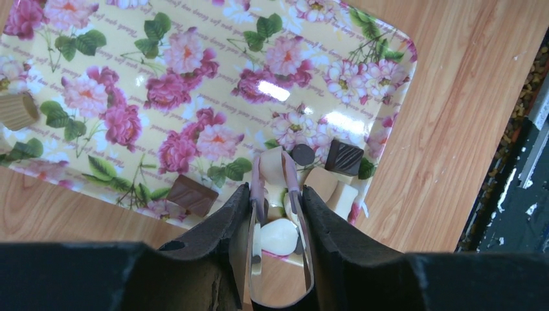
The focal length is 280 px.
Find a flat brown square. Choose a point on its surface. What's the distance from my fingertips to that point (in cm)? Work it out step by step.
Where the fingertips would meet: pixel (276, 191), depth ≈ 14.9 cm
Flat brown square: pixel (192, 194), depth ≈ 21.9 cm
Forward = object depth - fingertip depth = 21.9 - 14.9 = 7.0 cm
Right of the fingertips ≈ -6.7 cm
Down from the fingertips ≈ 1.1 cm
Straight-line distance = √(forward² + right² + down²) = √(7.0² + (-6.7)² + 1.1²) = 9.8 cm
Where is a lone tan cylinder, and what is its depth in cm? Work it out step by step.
Position in the image: (15, 111)
Edge pixels: (15, 94), (21, 128)
Size in pixels = √((21 - 15)² + (128 - 94)²) = 35 px
Actual size ≈ 2.5 cm
Distance from the camera = focal length · actual size / size in pixels = 280 · 2.5 / 35 = 20.0 cm
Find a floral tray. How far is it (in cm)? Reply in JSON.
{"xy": [214, 70], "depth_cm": 22.6}
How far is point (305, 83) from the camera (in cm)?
23.6
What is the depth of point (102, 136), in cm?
22.1
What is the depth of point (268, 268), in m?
0.250
